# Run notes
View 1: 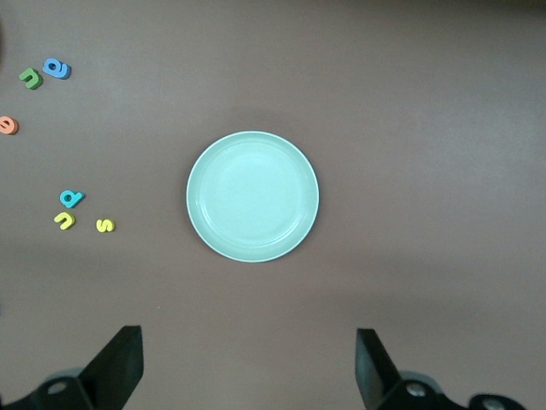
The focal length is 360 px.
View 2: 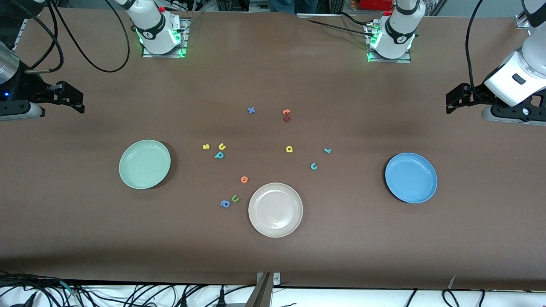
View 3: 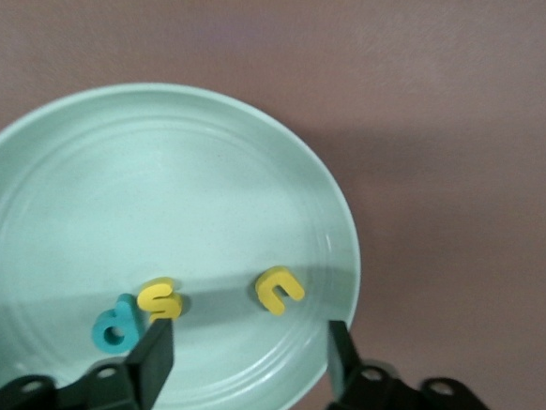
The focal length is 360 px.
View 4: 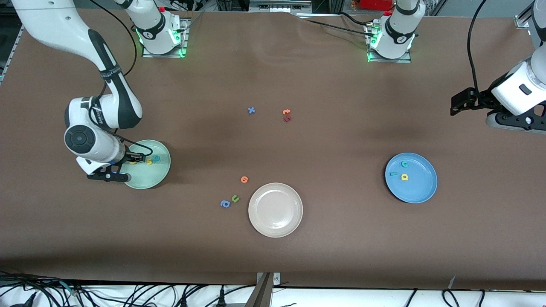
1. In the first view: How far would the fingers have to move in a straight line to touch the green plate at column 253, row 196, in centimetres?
The green plate at column 253, row 196 is 41.0 cm away.
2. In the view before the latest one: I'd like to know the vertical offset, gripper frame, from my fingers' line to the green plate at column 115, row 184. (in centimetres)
Offset is 6.7 cm up.
